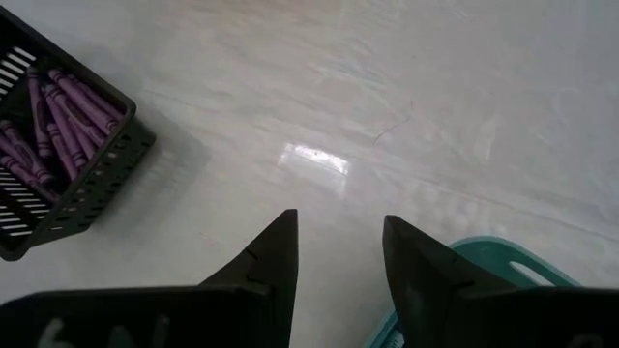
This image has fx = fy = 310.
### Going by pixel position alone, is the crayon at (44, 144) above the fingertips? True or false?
true

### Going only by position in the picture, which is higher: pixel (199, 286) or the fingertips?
the fingertips

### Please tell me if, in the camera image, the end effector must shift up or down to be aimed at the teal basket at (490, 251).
down

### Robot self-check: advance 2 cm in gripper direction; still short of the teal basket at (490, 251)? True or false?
true

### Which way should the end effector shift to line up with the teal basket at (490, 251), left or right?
right

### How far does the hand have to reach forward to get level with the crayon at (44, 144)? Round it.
13 cm

